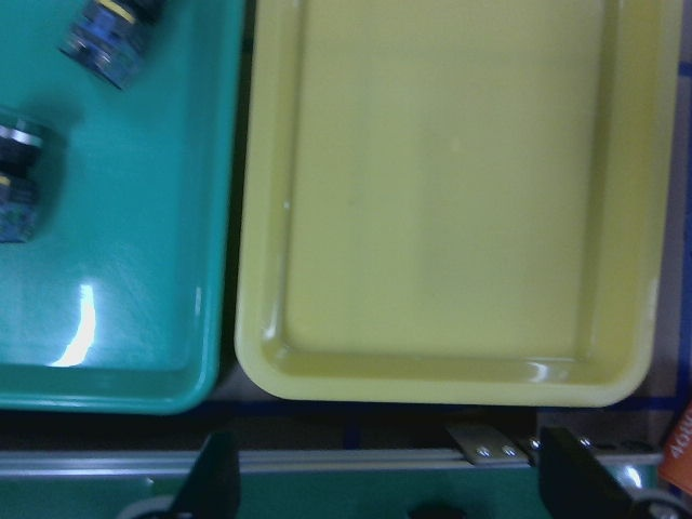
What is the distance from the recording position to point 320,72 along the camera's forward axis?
322 mm

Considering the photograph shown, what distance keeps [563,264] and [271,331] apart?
0.201 m

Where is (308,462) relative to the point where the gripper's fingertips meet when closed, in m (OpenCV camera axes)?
(-0.033, 0.052, 0.111)

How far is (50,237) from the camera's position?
31.2 cm

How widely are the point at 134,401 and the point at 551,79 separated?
0.335m

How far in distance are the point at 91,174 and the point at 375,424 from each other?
24.3 centimetres

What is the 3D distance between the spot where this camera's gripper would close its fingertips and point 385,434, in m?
0.187

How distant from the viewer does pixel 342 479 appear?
0.268 metres

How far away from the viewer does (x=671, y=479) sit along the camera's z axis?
32.8cm

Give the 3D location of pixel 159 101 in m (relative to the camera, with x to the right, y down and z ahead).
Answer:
(-0.118, -0.099, 0.314)

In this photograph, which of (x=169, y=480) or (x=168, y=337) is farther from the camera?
(x=168, y=337)

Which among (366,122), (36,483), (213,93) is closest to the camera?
(36,483)

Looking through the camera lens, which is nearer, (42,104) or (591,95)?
(42,104)

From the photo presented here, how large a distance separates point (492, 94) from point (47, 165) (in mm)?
288

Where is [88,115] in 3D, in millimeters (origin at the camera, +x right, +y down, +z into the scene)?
(-162, -90, 312)

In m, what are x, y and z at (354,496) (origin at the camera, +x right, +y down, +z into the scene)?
(0.003, 0.127, 0.269)

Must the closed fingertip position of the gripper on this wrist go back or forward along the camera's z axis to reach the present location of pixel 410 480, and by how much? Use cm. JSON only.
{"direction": "forward", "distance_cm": 11.1}

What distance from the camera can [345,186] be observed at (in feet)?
1.071

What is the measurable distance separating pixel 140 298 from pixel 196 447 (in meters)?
0.099

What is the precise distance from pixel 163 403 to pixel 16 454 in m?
0.077

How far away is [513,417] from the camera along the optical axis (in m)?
0.345

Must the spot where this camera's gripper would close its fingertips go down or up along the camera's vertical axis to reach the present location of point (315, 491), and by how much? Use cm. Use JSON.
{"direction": "down", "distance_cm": 6.6}

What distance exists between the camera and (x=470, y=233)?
33.5 cm

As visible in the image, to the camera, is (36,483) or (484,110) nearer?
(36,483)

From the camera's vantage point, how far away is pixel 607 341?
336 millimetres

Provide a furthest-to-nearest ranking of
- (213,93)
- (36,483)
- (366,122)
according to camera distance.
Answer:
(366,122), (213,93), (36,483)

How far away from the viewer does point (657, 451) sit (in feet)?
0.941
